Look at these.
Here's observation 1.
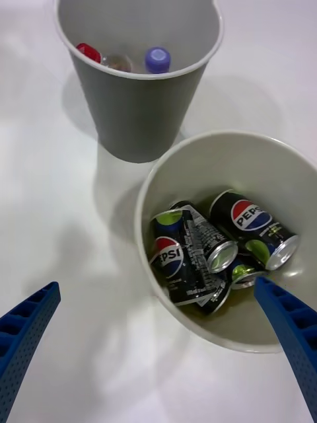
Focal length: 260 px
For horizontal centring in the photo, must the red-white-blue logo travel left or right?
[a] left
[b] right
a
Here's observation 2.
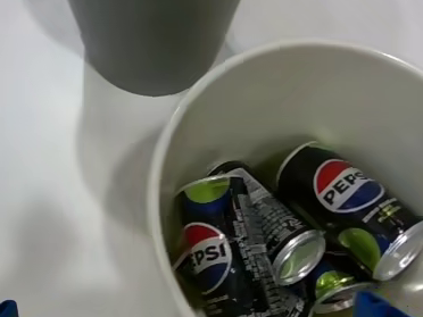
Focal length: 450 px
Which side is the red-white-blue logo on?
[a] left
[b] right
b
